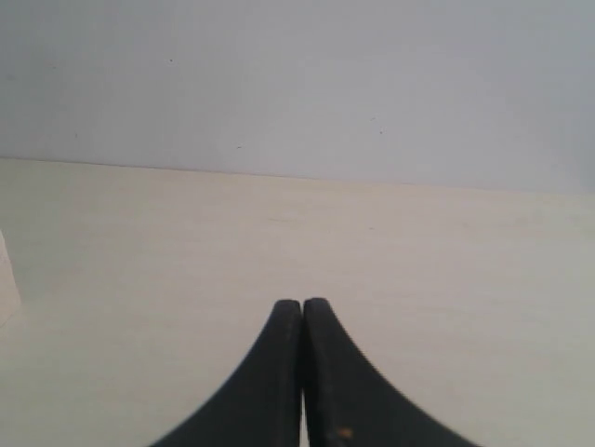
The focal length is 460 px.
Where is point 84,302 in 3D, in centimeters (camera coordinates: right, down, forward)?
(-19.8, 9.0, 43.2)

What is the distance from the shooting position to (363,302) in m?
0.449

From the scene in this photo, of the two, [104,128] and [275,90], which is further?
[104,128]

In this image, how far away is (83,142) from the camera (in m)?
0.716

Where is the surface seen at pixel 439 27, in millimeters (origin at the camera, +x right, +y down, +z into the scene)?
(188, -234, 606)

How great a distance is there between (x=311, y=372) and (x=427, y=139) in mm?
626

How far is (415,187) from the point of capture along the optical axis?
0.695m

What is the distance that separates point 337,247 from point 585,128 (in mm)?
409

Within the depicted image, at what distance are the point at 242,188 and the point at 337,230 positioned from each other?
0.566 feet

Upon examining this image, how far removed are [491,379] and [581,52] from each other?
468 mm

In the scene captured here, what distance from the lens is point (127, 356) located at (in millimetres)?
375

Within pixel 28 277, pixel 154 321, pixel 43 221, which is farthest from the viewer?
pixel 43 221

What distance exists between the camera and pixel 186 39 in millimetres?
635

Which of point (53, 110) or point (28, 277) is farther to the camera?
point (53, 110)

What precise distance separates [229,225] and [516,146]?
43.0cm

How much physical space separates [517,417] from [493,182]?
1.406 ft

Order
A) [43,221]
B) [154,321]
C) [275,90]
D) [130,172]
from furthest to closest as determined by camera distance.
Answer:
[130,172]
[275,90]
[43,221]
[154,321]

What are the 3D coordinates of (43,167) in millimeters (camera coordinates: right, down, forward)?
(-386, -59, 705)

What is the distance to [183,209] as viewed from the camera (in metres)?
0.606

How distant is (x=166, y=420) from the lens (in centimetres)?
32.5

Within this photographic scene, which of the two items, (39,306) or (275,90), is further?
(275,90)

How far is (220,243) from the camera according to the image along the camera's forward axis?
0.533m

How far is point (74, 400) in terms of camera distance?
0.336 meters
